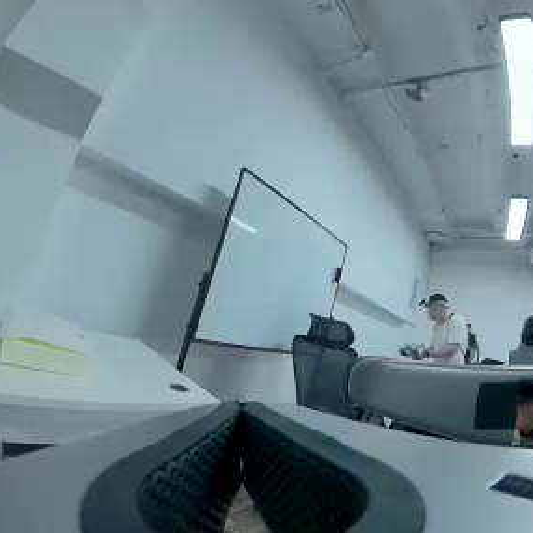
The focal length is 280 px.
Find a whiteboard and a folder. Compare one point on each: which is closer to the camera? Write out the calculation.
Whiteboard: at (271, 269), depth ≈ 153.9 cm
Folder: at (49, 347), depth ≈ 57.8 cm
Compare the depths: 57.8 < 153.9
Closer to the camera: folder
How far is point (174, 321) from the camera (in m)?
1.515
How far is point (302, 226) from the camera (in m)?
1.690
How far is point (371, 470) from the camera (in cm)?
5.7
